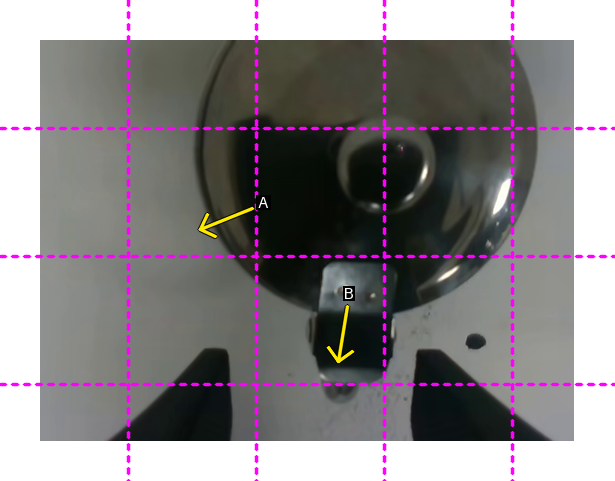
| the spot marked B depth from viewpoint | 11.5 cm |
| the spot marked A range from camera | 21.0 cm |
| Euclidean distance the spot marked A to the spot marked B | 11.2 cm |
